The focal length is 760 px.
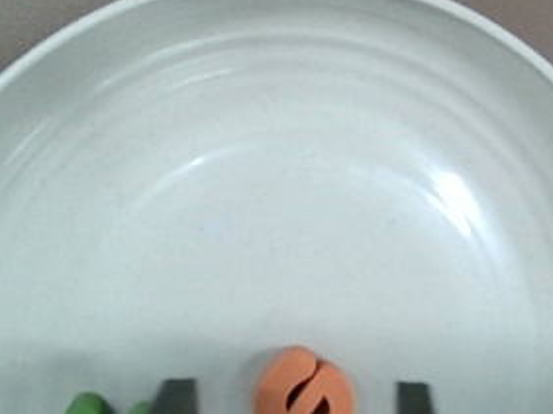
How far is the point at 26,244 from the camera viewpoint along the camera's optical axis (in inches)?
7.57

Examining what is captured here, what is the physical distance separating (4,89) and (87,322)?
0.062m

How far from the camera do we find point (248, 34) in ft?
0.612

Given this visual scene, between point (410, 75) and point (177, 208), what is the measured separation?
69 mm

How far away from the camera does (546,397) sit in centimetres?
20.4

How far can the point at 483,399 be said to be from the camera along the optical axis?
20.6 centimetres

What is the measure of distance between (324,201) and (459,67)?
49 millimetres

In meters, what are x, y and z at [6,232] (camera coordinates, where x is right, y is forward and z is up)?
(-0.064, 0.189, -0.006)

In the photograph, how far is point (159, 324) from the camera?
199mm

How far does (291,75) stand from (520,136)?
0.203 feet

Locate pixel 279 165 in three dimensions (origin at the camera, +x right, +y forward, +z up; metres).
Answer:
(0.001, 0.198, 0.011)

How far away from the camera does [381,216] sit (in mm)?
201

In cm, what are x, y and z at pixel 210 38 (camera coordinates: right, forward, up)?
(-1.6, 18.6, 4.1)

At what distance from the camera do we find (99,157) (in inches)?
7.55

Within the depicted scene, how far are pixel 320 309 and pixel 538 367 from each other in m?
0.062

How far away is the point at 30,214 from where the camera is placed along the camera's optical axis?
0.191m

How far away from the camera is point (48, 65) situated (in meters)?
0.175

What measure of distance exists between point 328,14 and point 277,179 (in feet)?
0.145

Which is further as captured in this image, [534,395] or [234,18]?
[534,395]
